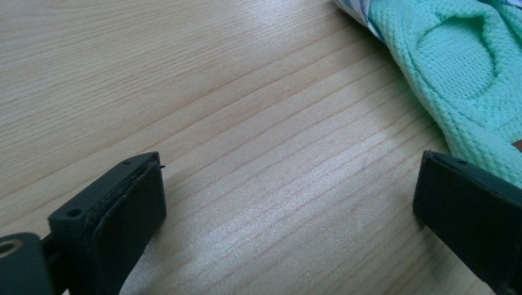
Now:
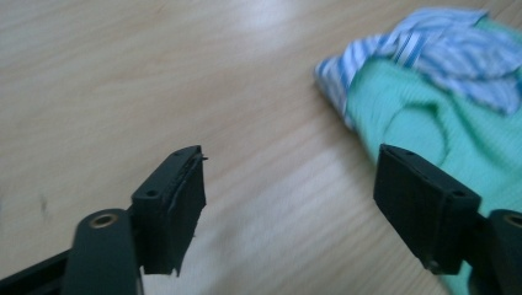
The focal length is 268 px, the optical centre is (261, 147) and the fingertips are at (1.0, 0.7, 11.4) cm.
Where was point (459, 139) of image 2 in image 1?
[511, 62]
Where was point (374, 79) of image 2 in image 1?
out of view
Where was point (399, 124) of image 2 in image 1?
[435, 41]
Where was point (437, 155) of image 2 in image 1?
[483, 77]
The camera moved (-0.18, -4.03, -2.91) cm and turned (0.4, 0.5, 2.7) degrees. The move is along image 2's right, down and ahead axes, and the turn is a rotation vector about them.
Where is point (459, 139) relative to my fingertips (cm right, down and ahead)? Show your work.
Same point in image 1: (511, 62)
Lens distortion: small
Corrected for the turn = (511, 62) rotated by (-0.4, -0.5, -2.7) degrees = (502, 53)
Shift in y = 53 - 139 = -86 px
Pixels from centre = 53 - 147 = -94 px
Depth = (focal length * move down - pixels from centre * move ahead) / shift = (268 * (-4.03) - (-94) * (-2.91)) / (-86) = (-1080.04 - 273.54) / (-86) = -1353.58 / (-86) = 15.7 cm
Right of the camera ≈ 11.8 cm
Down from the camera ≈ -0.5 cm
From the fingertips = (right, down, depth) - fingertips = (11.8, -0.5, 15.7) - (1.0, 0.7, 11.4) = (10.8, -1.2, 4.3) cm
Between the fingers? no
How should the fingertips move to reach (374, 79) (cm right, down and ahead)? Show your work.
Same point in image 1: out of view, so can't triangulate
Depth ≈ 16.9 cm
Right of the camera = (x - centre x) * depth / focal length = (374 - 261) * 16.9 / 268 = 7.1 cm
Down from the camera = (y - centre y) * depth / focal length = (79 - 147) * 16.9 / 268 = -4.3 cm
From the fingertips = (right, down, depth) - fingertips = (7.1, -4.3, 16.9) - (1.0, 0.7, 11.4) = (6.1, -5.0, 5.5) cm
Between the fingers? no
